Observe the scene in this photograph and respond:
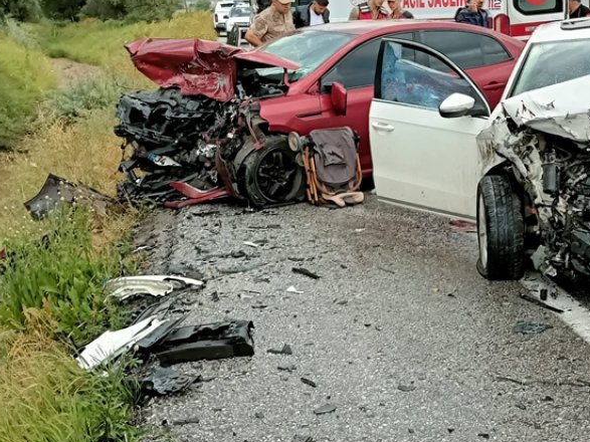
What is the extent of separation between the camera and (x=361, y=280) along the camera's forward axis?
17.9 ft

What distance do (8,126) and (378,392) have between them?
52.1 feet

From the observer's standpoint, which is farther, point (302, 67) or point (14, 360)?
point (302, 67)

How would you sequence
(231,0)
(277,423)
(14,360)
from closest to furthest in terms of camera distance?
1. (277,423)
2. (14,360)
3. (231,0)

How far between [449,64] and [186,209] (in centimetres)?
293

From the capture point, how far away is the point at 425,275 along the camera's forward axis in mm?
5484

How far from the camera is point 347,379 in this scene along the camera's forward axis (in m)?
3.98

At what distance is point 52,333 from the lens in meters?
4.91

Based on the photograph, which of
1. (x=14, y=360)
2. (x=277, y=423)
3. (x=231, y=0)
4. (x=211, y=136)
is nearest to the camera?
(x=277, y=423)

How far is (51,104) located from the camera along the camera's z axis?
724 inches

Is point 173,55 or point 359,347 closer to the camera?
point 359,347

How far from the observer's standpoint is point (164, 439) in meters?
3.54

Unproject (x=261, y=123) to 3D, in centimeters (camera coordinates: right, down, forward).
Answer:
(-27, -84, 748)

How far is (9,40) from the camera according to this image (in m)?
26.0

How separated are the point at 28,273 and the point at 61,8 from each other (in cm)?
5336

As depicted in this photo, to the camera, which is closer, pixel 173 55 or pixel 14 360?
pixel 14 360

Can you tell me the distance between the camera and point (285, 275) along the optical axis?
5.64 m

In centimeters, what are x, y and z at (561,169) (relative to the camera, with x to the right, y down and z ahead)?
(144, -28, 453)

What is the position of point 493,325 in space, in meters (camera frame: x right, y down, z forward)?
(1.05, 0.56, 4.48)

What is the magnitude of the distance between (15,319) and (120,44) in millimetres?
32942

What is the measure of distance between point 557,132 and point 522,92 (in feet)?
3.09

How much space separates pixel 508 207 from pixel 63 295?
2690 millimetres

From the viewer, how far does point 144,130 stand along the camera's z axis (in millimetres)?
7915
